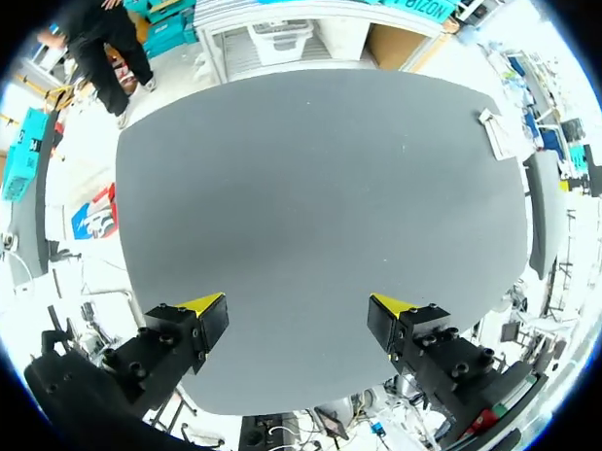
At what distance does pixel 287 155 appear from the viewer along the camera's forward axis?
1.080 feet

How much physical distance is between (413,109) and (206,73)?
1.299 meters

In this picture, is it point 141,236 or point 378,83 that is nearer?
point 141,236

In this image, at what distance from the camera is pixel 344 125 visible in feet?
1.114

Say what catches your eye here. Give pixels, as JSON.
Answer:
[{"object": "bag", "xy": [499, 134]}]

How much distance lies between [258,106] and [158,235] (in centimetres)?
29.7

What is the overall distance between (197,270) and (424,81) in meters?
0.674

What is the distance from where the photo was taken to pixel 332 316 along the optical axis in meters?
0.332

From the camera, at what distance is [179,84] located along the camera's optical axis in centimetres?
98.2

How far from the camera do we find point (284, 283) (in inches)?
12.82

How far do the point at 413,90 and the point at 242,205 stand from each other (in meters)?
0.466

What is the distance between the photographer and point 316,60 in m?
0.970

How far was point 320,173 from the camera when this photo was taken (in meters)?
0.334

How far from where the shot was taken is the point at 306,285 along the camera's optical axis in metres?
0.329

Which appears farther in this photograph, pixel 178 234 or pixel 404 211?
pixel 404 211

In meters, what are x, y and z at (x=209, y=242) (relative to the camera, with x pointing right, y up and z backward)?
(-0.150, -0.028, -0.315)

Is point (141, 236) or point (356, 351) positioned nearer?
point (141, 236)

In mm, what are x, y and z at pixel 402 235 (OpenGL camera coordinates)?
(186, -18, -347)
